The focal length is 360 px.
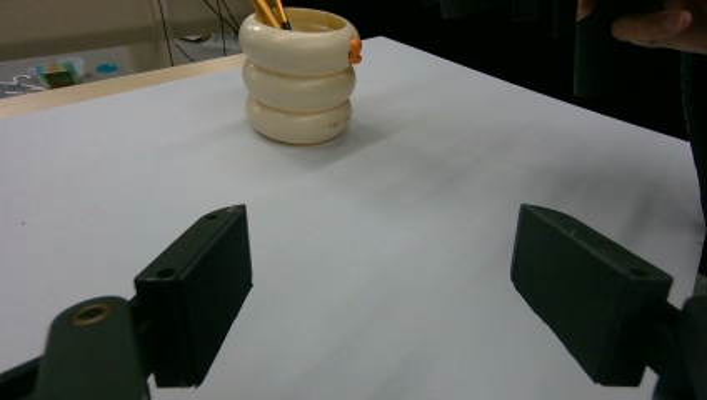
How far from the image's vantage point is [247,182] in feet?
0.94

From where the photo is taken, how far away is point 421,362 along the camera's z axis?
18.9cm

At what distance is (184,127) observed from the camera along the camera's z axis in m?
0.34

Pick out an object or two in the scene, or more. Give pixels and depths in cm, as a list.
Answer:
- cream ribbed holder (299, 75): 29.0 cm

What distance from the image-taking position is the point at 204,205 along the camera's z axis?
261 millimetres

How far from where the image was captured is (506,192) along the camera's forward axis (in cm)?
31.6

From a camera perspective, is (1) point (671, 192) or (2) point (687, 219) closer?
(2) point (687, 219)

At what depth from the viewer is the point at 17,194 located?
24.7cm

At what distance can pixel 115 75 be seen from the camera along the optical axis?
1.65 m

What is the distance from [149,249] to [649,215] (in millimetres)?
394

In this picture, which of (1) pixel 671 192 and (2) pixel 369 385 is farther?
(1) pixel 671 192

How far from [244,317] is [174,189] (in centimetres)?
12.7

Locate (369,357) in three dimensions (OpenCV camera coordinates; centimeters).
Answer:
(0.8, 8.2, 18.8)

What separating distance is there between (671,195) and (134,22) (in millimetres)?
1571

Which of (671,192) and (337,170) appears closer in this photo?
(337,170)

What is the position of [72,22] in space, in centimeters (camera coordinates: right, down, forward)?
(-94.6, -60.0, 121.1)

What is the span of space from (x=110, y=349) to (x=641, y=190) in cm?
42.2

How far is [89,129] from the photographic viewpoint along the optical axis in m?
0.32
